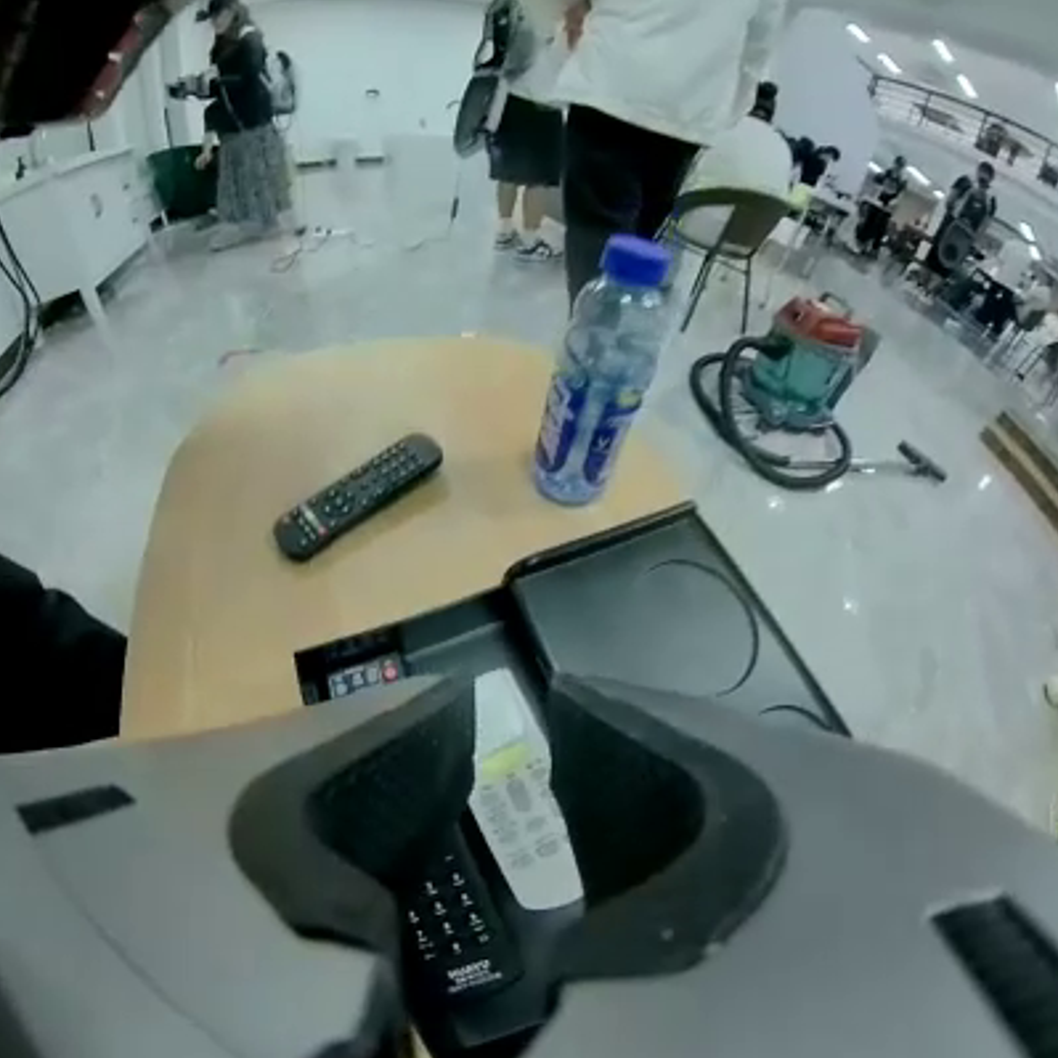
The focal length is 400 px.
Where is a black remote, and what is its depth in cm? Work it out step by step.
Pixel: (359, 497)
Opposite edges: (280, 547), (436, 442)
Apparent size = √((436 - 280)² + (547 - 442)²) = 188 px
Physical size ≈ 15.4 cm
Distance = focal length × physical size / apparent size = 400 × 15.4 / 188 = 32.8 cm
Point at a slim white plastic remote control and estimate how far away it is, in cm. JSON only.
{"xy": [510, 815], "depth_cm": 18.2}
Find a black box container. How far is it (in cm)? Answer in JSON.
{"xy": [677, 603], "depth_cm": 21.6}
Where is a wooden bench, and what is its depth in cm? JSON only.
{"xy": [226, 592], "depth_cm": 25.6}
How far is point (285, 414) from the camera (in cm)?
39.0
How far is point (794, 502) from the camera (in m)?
1.03
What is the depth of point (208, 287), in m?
1.61
